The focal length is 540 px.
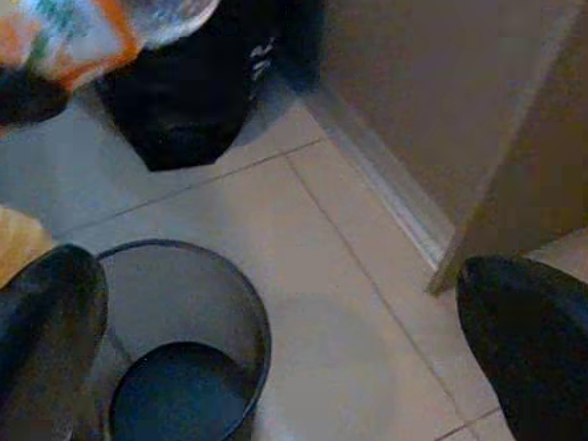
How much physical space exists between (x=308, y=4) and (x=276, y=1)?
12.3 centimetres

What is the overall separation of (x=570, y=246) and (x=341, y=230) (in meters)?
0.375

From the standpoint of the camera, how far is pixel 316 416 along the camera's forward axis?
764 mm

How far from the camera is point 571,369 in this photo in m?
0.076

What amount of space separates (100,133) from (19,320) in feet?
3.478

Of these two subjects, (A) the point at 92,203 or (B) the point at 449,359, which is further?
(A) the point at 92,203

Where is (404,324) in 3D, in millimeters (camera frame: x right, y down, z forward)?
(167, 160, 843)

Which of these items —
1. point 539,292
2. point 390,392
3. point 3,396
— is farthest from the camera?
point 390,392

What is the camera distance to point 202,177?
3.246 ft

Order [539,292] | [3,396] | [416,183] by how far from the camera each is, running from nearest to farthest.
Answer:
1. [3,396]
2. [539,292]
3. [416,183]

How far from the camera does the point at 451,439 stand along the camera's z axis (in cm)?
75.3

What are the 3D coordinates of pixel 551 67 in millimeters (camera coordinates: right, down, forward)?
(239, -143, 527)

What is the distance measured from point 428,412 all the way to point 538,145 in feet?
1.271

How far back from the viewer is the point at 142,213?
938mm

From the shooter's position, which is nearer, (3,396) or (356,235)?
(3,396)

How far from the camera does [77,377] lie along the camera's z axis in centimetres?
8.4

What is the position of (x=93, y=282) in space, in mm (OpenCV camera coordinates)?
(-37, 11, 96)

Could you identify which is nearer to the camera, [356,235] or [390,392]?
[390,392]

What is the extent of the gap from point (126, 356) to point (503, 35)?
0.633m

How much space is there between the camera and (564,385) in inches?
3.10

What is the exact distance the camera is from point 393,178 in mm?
955

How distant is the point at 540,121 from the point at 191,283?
432 millimetres

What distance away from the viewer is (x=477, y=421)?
767 mm
